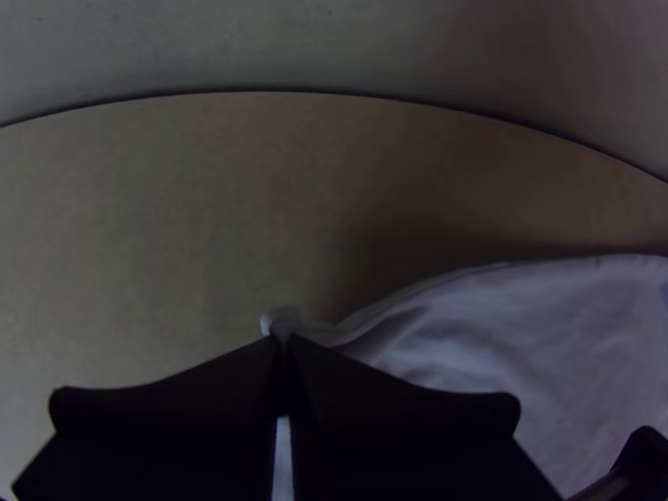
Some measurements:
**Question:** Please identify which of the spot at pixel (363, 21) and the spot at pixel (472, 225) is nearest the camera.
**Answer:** the spot at pixel (363, 21)

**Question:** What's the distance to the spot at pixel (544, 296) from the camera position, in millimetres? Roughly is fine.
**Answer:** 179 millimeters

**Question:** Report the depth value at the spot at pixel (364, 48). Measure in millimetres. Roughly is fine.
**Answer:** 177 millimeters

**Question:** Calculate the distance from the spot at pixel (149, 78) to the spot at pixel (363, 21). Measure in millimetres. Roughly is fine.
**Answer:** 145 millimeters

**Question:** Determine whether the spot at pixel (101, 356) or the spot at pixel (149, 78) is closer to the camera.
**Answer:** the spot at pixel (101, 356)

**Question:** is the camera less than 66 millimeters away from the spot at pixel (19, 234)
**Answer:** no

